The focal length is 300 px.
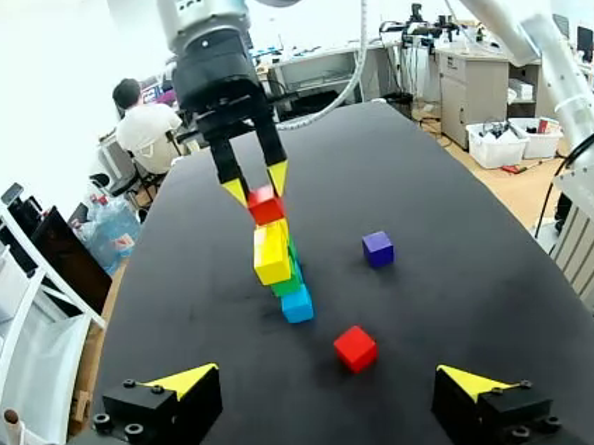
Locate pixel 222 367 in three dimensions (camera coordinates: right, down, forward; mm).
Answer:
(-90, 164, 306)

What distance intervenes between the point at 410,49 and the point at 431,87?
404 millimetres

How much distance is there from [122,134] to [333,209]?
2.060m

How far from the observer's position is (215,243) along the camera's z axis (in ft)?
1.616

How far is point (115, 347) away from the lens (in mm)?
367

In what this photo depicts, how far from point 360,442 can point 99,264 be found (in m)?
2.093

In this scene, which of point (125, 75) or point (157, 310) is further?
point (125, 75)

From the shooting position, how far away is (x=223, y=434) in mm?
241

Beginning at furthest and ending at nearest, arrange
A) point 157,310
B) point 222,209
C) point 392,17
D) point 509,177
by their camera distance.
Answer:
point 392,17 > point 509,177 > point 222,209 > point 157,310

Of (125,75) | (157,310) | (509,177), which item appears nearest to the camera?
(157,310)

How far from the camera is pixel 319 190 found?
534mm

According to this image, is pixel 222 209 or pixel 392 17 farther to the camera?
pixel 392 17

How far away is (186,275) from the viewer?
0.450 metres

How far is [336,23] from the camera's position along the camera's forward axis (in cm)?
251.2

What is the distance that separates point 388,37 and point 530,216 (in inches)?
76.90

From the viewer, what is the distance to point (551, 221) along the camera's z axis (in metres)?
1.205

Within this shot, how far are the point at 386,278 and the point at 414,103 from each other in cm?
271.7

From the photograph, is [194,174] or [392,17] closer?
[194,174]

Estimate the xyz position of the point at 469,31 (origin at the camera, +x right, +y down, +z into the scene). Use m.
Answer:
(1.621, -2.000, 2.130)

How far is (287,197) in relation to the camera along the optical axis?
0.543 meters

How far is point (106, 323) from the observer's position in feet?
4.964

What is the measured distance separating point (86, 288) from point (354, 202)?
1858mm

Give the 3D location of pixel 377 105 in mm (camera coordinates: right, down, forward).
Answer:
(232, -359, 825)
